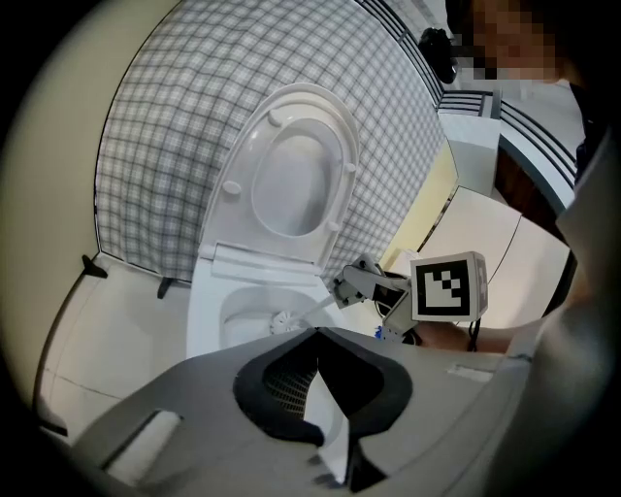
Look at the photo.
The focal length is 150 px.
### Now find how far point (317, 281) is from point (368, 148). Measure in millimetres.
712 mm

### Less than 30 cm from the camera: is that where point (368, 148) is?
No

